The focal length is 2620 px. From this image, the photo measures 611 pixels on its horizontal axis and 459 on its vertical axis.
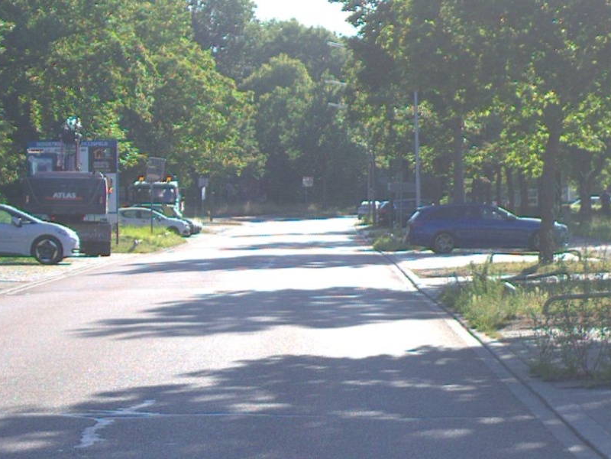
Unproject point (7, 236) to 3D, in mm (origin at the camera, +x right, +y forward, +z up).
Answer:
(-7610, 66705, -181)

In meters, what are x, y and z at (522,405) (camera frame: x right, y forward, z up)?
(1.60, 19.23, -1.28)

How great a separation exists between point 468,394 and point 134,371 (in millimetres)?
3367

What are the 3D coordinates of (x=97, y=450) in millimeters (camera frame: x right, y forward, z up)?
(-1237, 15550, -1309)

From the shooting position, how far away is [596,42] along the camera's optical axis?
114 feet

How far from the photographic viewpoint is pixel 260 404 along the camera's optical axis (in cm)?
1896

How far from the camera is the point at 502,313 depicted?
3097 centimetres

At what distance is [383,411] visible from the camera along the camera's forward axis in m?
18.4

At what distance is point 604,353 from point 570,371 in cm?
34

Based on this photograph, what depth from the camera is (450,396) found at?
20.0 m

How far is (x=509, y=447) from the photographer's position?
16082 millimetres

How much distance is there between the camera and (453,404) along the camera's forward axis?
19.2 meters

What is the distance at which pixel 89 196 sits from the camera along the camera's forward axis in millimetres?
77855

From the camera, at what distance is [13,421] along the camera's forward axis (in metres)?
17.3
